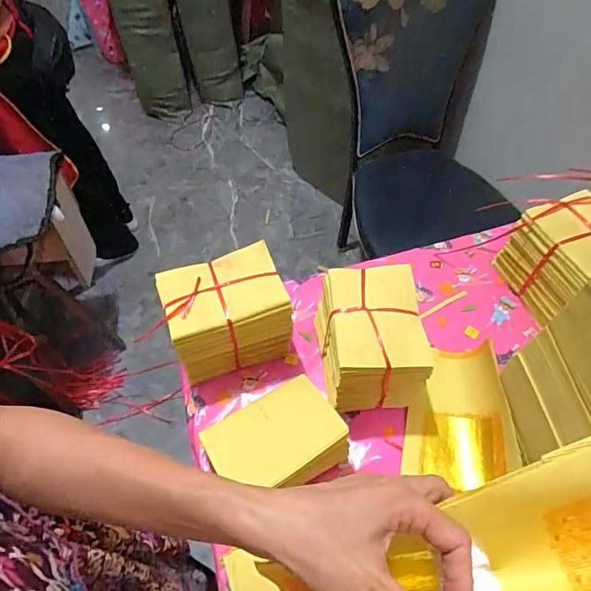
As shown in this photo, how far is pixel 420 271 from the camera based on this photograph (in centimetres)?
78.6

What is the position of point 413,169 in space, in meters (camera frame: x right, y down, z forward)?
(0.390, -0.416, 1.489)

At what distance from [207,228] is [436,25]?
1115 mm

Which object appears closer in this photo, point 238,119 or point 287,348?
point 287,348

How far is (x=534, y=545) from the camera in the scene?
0.947 ft

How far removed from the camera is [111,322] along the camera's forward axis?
1606mm

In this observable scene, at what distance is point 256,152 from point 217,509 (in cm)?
200.4

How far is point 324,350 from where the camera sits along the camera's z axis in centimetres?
66.3

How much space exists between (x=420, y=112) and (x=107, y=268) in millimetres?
1208

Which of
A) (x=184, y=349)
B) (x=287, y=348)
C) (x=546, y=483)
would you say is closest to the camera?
(x=546, y=483)

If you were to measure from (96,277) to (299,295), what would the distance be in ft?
3.80

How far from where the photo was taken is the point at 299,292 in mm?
764

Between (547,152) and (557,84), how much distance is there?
0.28 metres

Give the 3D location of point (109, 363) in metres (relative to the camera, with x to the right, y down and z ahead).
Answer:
(-0.632, 0.231, 1.534)

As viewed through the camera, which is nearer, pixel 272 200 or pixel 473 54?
pixel 473 54

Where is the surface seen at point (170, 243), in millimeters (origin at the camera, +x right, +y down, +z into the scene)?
(-528, -219, 1900)

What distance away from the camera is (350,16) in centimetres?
113.4

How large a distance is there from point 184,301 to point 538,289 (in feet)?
1.81

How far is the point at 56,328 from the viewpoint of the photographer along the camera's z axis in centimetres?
147.2

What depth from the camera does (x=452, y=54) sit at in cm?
128.0

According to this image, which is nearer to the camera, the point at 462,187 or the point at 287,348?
the point at 287,348

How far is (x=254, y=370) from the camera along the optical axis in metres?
0.69

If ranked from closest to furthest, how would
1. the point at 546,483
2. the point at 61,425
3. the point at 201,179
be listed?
the point at 546,483, the point at 61,425, the point at 201,179
